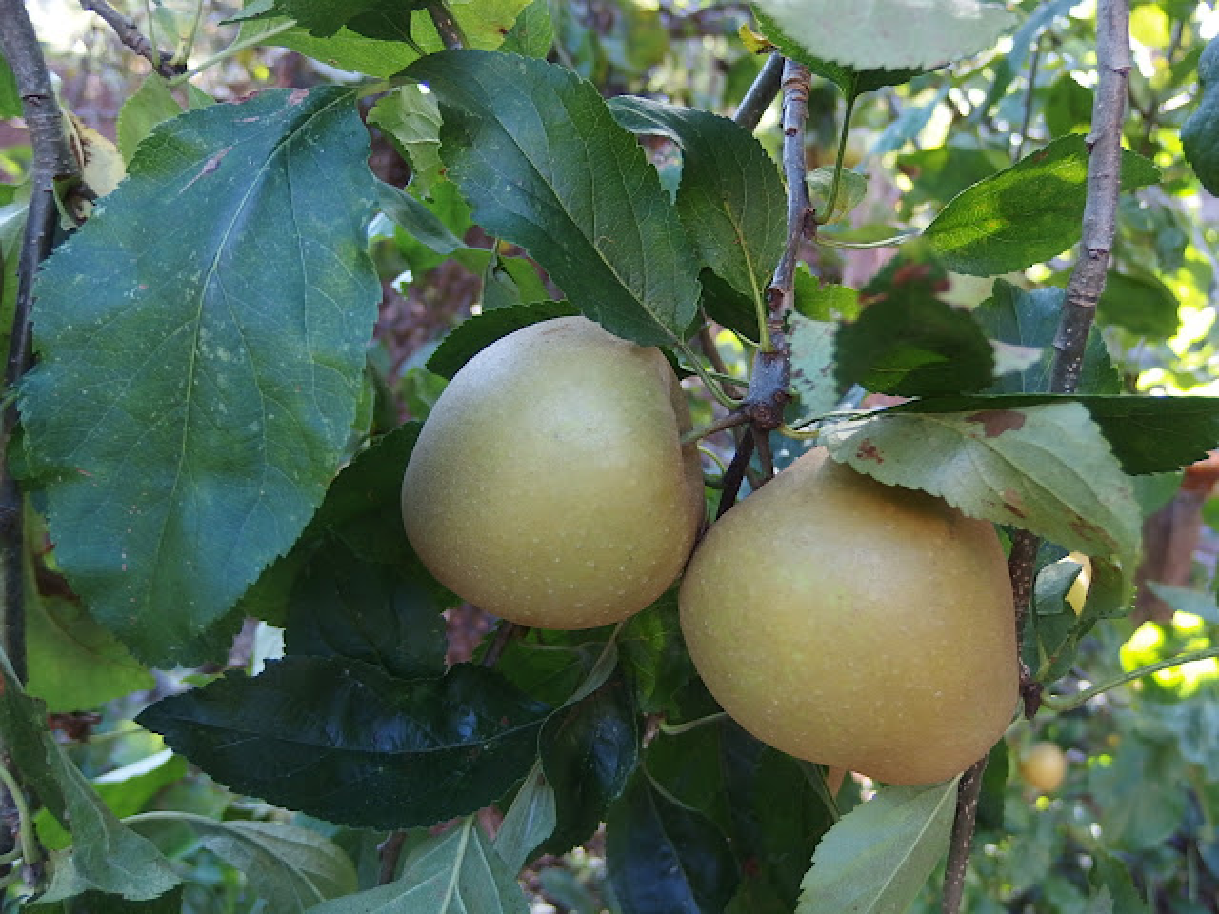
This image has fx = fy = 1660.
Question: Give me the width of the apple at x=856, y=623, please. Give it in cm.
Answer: ~7.0 cm

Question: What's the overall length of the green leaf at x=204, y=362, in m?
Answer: ~0.114 m

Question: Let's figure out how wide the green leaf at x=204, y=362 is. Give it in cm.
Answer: ~6.6 cm

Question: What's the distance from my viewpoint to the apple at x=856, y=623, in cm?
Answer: ~32.5 cm

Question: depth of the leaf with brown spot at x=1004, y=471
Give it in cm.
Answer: ~31.2 cm

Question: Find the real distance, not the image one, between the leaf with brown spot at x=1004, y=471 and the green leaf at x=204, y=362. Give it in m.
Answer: ~0.159 m

